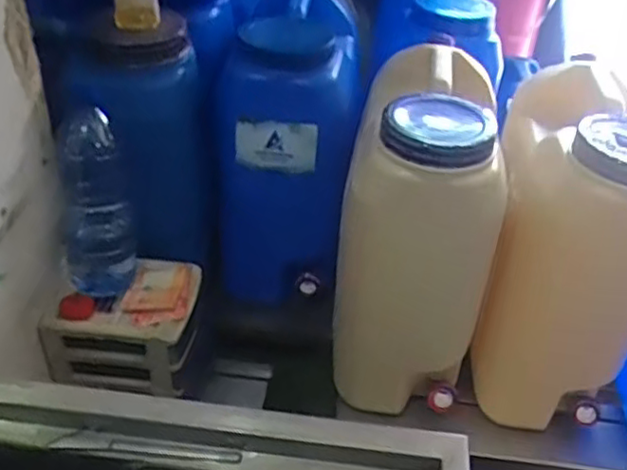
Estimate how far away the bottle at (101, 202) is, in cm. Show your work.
Edge pixels: (89, 107), (106, 298)
True span: about 22.3 cm
Span in the image = sqrt((106 - 89)^2 + (298 - 107)^2) = 192 px
Focal length: about 680 px
Depth = focal length * true span / span in the image = 680 * 22.3 / 192 = 79.0 cm
